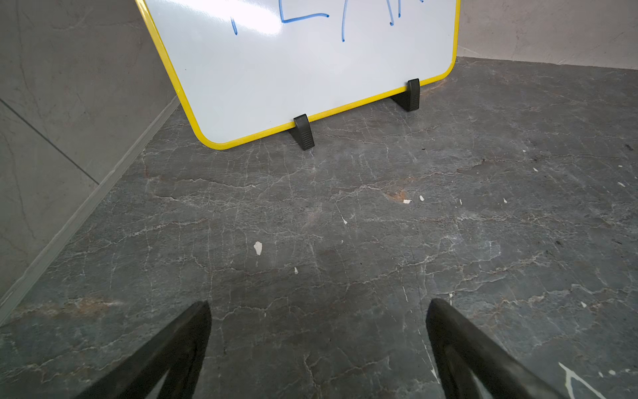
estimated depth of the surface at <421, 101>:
27.7 centimetres
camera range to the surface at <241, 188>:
20.1 centimetres
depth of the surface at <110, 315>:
14.4 centimetres
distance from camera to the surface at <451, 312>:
8.3 centimetres
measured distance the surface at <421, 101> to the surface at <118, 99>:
37.0 centimetres
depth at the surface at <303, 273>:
15.9 centimetres
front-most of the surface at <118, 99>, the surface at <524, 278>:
the surface at <524, 278>
